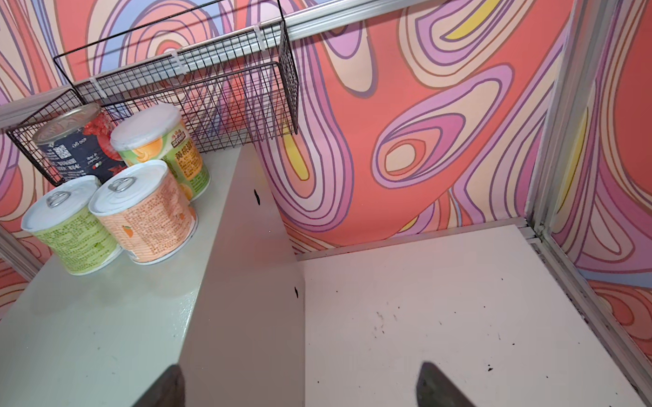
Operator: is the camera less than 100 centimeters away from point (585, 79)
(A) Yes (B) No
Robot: (A) Yes
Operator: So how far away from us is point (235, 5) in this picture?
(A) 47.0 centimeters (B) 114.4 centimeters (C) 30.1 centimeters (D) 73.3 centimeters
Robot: (A) 47.0 centimeters
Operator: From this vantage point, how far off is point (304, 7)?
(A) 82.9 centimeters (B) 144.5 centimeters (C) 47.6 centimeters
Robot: (C) 47.6 centimeters
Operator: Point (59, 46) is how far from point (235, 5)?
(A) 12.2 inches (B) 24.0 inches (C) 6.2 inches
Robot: (A) 12.2 inches
